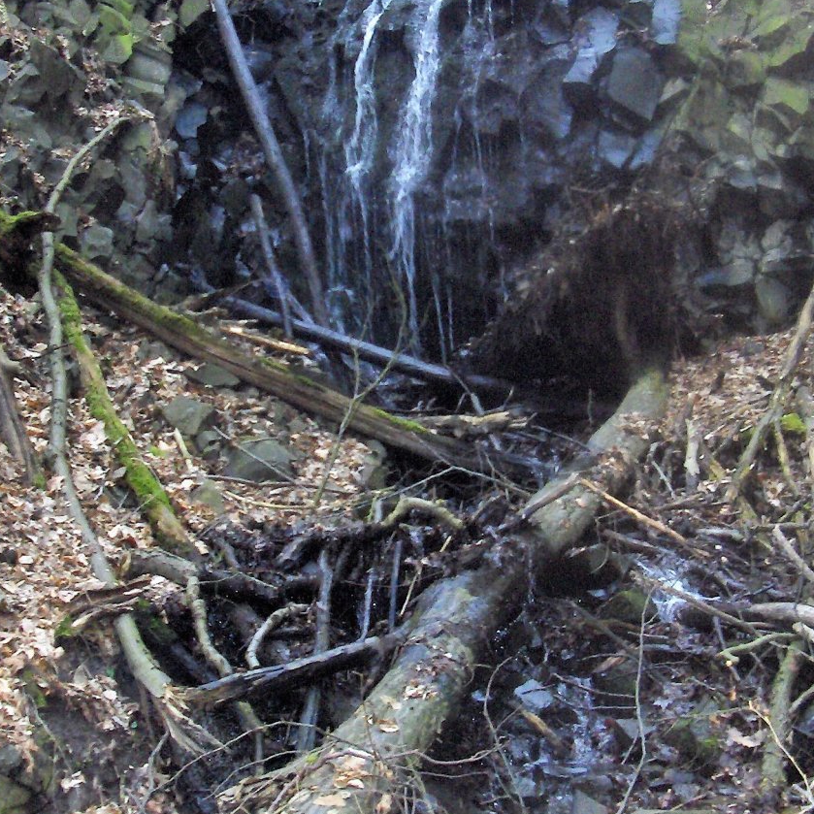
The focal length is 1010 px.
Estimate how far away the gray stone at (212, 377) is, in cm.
788.3
